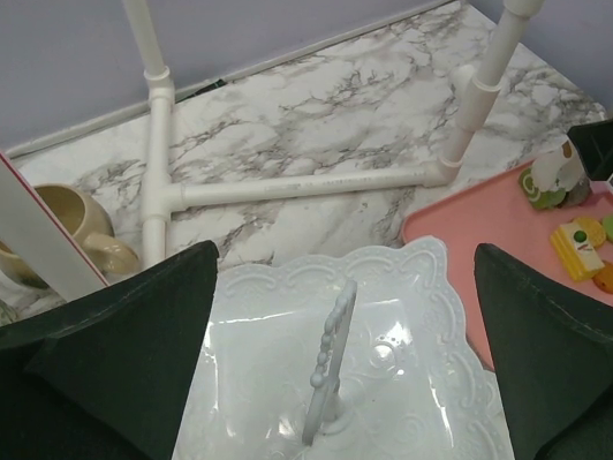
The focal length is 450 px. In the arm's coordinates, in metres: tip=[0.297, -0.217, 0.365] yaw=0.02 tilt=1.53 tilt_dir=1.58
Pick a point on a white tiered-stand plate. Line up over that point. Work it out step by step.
White tiered-stand plate: at (419, 397)
Where the gripper would land: (318, 439)
Error right in the image ~ 0.043 m
Error up in the image ~ -0.023 m, after correcting for the viewing angle (in raw pixels, the point is above the landing spot)
Image right, in the arm's axes = (cos(yaw), sin(yaw)) = (cos(0.02), sin(0.02)) = (1.000, 0.020)
Image up, in the arm's axes = (-sin(yaw), cos(yaw)) = (-0.020, 1.000)
Move = error right * image right + error up * image up = 0.043 * (1.000, 0.020) + (-0.023) * (-0.020, 1.000) = (0.043, -0.022) m
New position = tip + move = (0.297, -0.217) + (0.043, -0.022) = (0.340, -0.239) m
Length of the move = sqrt(0.043**2 + (-0.022)**2) = 0.048 m
Lined up to begin with (within 0.02 m)? 0.048 >= 0.02, so no
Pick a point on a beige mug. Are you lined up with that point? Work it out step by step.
Beige mug: at (78, 212)
Where the gripper would land: (318, 439)
Error right in the image ~ -0.256 m
Error up in the image ~ 0.189 m
Image right, in the arm's axes = (cos(yaw), sin(yaw)) = (cos(0.02), sin(0.02)) = (1.000, 0.020)
Image up, in the arm's axes = (-sin(yaw), cos(yaw)) = (-0.020, 1.000)
Move = error right * image right + error up * image up = -0.256 * (1.000, 0.020) + 0.189 * (-0.020, 1.000) = (-0.260, 0.184) m
New position = tip + move = (0.297, -0.217) + (-0.260, 0.184) = (0.037, -0.033) m
Length of the move = sqrt((-0.260)**2 + 0.184**2) = 0.319 m
Lined up (within 0.02 m)? 0.319 >= 0.02, so no
